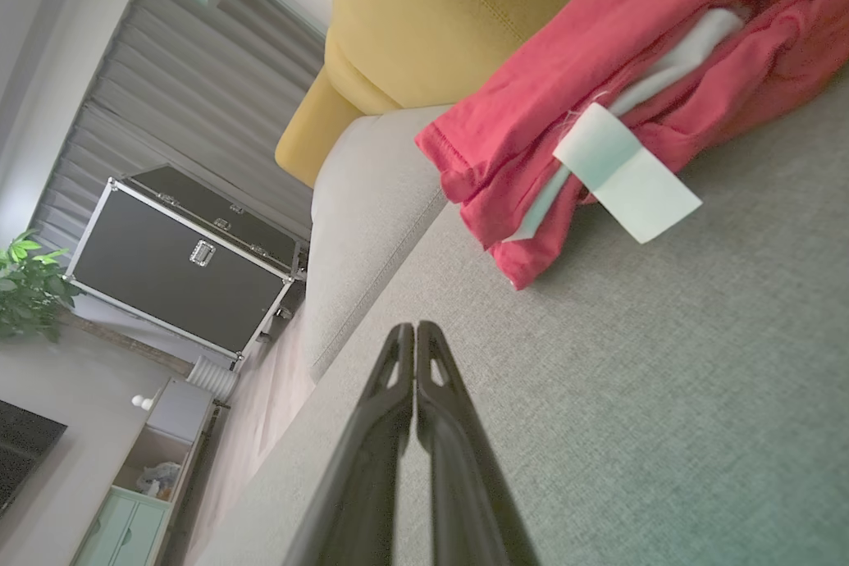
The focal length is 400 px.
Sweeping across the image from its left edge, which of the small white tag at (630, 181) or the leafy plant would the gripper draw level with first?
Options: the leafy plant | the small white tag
the leafy plant
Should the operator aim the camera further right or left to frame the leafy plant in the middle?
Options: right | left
left
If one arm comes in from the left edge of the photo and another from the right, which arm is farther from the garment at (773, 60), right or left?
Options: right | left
left
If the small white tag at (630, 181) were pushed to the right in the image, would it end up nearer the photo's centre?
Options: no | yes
no
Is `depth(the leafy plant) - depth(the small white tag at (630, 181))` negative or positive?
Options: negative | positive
positive
